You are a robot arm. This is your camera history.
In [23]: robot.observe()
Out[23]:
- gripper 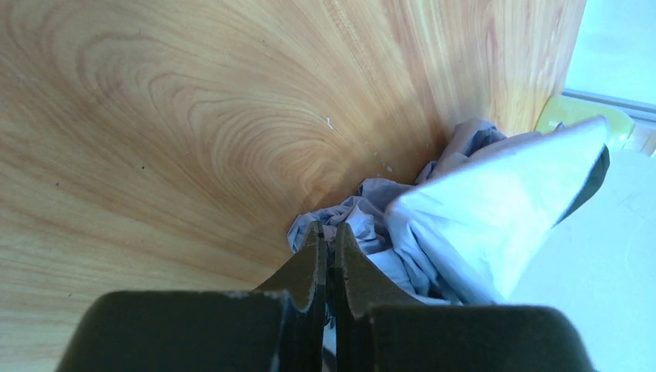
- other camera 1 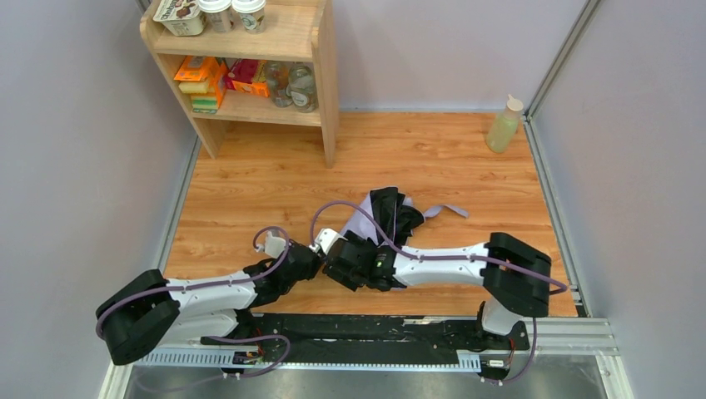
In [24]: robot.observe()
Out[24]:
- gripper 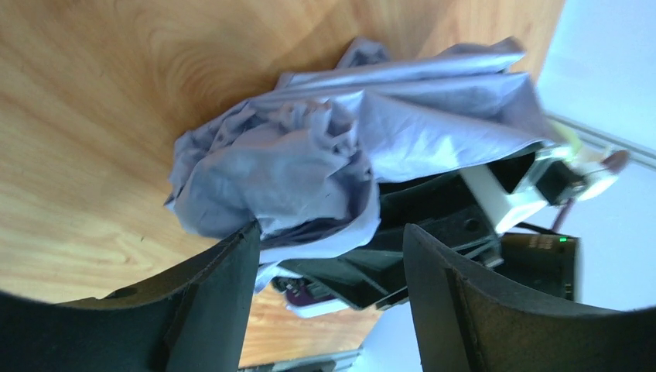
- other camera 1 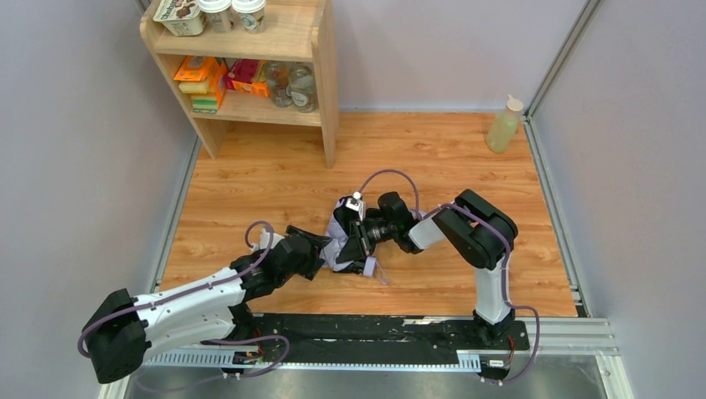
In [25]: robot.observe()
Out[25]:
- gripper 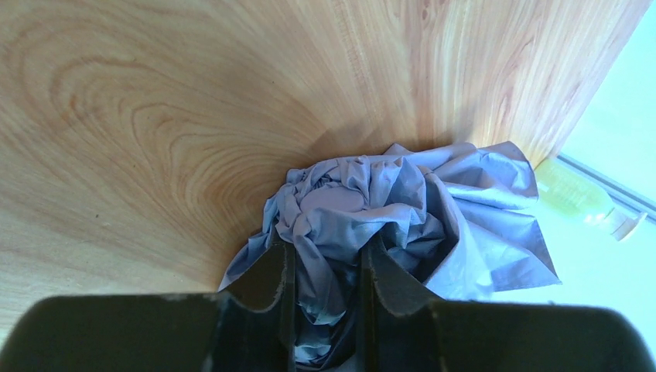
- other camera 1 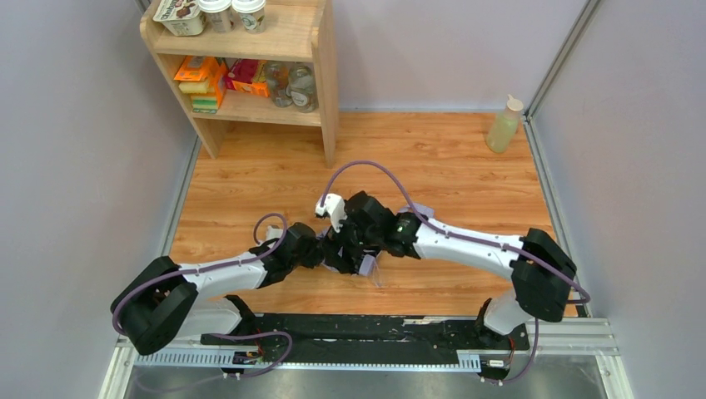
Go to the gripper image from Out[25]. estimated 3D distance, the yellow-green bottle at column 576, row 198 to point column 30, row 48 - 74.4cm
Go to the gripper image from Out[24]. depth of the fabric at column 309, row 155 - 14.4cm
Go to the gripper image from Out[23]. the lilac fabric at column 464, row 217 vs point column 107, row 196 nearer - point column 107, row 196
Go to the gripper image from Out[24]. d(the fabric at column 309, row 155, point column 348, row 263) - 7.9cm
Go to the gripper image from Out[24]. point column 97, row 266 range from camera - 14.8cm
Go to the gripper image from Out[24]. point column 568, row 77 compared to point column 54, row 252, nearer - point column 54, row 252
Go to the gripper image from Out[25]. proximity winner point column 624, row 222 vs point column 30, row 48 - point column 30, row 48
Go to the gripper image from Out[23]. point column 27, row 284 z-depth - 8.5cm
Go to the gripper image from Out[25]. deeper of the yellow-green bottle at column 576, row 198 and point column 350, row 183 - the yellow-green bottle at column 576, row 198
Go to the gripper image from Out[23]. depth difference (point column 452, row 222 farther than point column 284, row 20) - 6.6cm
